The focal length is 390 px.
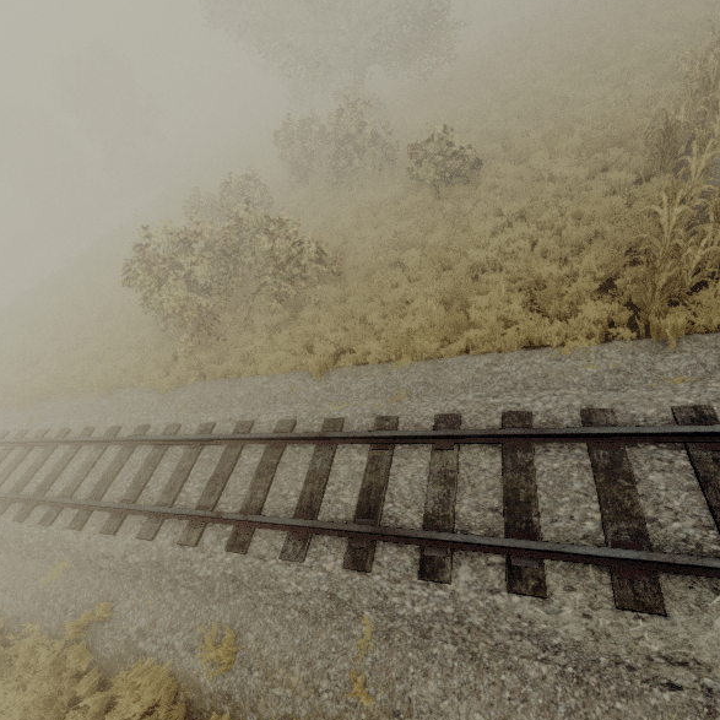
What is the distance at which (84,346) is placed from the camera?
15512 mm

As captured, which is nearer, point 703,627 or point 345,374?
point 703,627

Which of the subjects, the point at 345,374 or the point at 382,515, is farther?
the point at 345,374

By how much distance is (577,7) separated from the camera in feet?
75.2

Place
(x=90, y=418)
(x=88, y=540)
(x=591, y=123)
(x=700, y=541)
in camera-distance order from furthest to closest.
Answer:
(x=591, y=123), (x=90, y=418), (x=88, y=540), (x=700, y=541)

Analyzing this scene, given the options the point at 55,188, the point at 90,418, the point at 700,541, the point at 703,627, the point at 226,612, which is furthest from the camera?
the point at 55,188

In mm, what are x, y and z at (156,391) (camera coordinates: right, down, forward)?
(-5605, 880, 10603)

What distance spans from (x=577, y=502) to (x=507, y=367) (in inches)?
102

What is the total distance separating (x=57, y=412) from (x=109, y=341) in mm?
3658

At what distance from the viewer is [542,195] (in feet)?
35.6

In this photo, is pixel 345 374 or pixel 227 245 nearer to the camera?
pixel 345 374

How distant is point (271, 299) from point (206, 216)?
382 inches

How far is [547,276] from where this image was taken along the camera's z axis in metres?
8.31

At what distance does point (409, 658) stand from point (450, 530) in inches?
58.6

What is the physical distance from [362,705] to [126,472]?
6.61 m

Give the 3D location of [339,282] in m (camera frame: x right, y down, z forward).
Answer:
(-0.61, -2.21, 11.26)

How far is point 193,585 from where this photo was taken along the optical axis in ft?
19.8

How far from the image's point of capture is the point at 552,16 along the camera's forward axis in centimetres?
2630

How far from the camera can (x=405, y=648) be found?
14.9 feet

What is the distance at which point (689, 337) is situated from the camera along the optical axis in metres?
6.13

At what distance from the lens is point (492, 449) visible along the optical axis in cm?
575

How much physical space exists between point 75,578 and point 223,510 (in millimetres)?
3196

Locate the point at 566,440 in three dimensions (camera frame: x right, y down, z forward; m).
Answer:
(2.78, 1.10, 5.39)
